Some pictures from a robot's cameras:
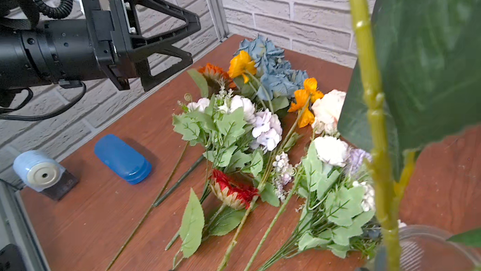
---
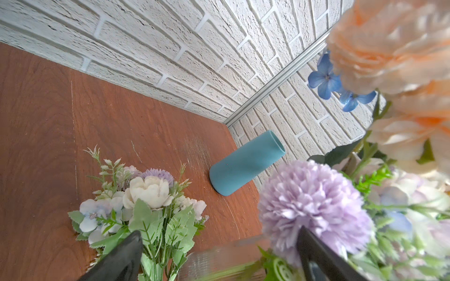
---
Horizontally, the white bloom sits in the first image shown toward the right.
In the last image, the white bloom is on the left.
